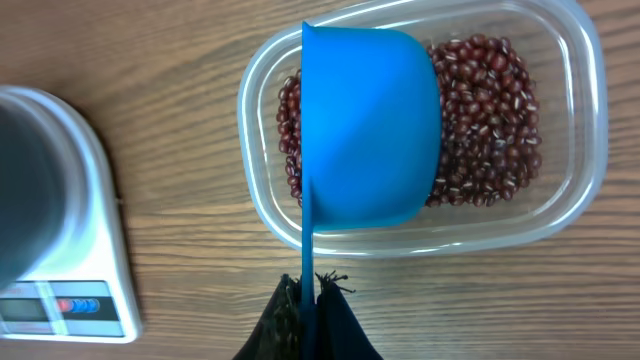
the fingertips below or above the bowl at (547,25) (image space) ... below
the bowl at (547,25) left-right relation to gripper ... right
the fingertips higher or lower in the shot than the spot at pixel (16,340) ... higher
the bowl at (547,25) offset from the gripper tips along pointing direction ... 3.5 inches
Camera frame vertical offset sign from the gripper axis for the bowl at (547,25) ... up
